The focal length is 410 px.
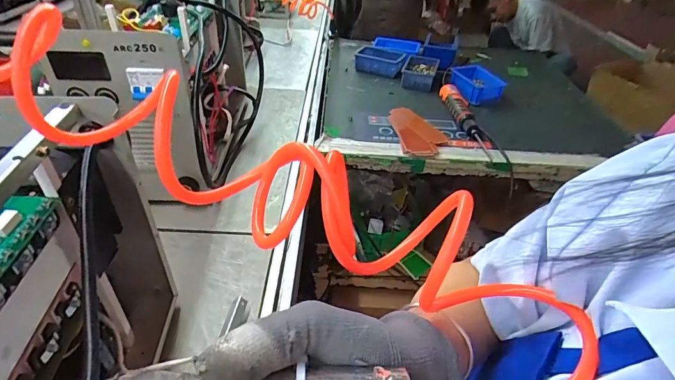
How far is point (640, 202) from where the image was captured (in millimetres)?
221

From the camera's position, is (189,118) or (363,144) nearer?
(189,118)

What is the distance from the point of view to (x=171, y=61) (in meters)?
0.586

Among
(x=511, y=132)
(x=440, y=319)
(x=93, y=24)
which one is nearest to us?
(x=440, y=319)

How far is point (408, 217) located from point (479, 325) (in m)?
0.871

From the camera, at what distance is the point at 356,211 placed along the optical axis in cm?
116.7

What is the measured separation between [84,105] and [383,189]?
0.951m

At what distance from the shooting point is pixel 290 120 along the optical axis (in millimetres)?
1020

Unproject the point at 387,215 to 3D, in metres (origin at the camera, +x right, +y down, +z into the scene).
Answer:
(0.147, 0.076, 1.192)

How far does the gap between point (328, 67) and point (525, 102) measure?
22.70 inches

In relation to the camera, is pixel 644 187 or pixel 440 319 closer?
pixel 644 187

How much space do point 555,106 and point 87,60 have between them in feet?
3.645

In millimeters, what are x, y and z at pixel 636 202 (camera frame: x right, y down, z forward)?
(163, 7, 222)

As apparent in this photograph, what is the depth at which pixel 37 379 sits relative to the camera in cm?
34.0

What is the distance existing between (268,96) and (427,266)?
0.649 metres

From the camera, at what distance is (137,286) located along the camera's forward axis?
0.551 m

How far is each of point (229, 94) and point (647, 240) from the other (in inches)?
35.84

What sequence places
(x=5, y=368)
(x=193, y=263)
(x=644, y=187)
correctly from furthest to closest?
(x=193, y=263), (x=5, y=368), (x=644, y=187)

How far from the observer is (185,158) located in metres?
0.685

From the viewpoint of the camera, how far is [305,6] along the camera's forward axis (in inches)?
53.26

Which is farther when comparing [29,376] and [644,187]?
[29,376]

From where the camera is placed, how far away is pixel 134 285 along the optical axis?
0.548 m

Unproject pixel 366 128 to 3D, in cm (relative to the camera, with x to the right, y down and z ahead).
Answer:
(6.8, -14.3, 95.4)
